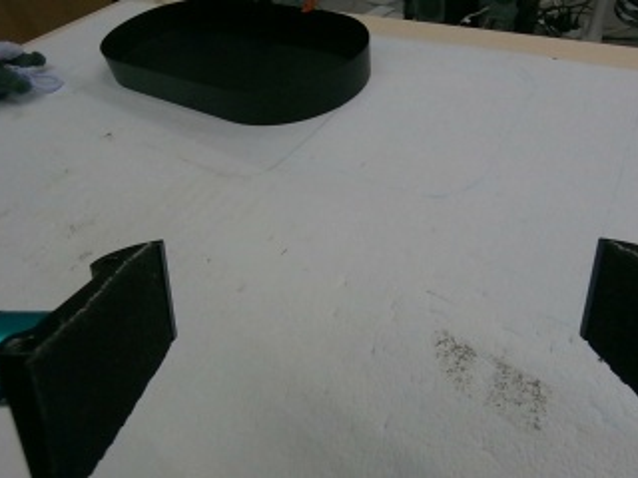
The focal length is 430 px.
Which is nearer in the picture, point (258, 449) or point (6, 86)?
point (258, 449)

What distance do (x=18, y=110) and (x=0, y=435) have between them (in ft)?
1.164

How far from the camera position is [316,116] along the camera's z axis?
34.1 cm

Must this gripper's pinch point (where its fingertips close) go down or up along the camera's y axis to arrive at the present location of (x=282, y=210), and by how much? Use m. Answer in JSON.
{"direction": "up", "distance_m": 0.024}

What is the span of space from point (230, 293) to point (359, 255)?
72mm

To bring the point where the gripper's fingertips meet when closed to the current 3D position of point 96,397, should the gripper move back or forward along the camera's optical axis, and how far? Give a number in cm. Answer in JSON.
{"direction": "back", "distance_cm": 4.6}

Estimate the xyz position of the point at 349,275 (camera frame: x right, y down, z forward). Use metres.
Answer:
(0.016, 0.019, 0.228)

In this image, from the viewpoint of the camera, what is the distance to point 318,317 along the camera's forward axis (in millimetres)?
213

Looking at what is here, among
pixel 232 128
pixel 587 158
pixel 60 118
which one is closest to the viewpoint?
pixel 587 158

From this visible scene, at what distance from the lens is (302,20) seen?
0.430m

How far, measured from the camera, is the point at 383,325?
20.5 centimetres

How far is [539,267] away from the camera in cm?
21.3

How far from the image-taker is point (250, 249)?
0.252 m

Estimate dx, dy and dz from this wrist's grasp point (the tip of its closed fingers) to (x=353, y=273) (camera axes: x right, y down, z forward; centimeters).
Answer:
(0.7, 1.2, 11.6)

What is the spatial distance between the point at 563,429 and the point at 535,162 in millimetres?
166

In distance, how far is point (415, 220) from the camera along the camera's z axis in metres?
0.249

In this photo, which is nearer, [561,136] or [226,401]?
[226,401]

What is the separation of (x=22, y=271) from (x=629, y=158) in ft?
1.237

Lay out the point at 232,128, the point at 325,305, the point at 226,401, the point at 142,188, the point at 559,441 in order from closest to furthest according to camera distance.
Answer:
the point at 559,441 → the point at 226,401 → the point at 325,305 → the point at 142,188 → the point at 232,128

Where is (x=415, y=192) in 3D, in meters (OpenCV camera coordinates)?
(0.060, -0.029, 0.265)

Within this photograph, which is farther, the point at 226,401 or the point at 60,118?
the point at 60,118

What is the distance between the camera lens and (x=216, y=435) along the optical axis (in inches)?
7.16

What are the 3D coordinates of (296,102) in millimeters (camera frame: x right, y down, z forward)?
(-17, -103, 328)

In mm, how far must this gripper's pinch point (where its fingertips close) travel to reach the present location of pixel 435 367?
98

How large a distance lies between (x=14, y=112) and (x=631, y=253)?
515 millimetres

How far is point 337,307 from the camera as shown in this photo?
0.708 ft

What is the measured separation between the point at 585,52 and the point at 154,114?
37.1cm
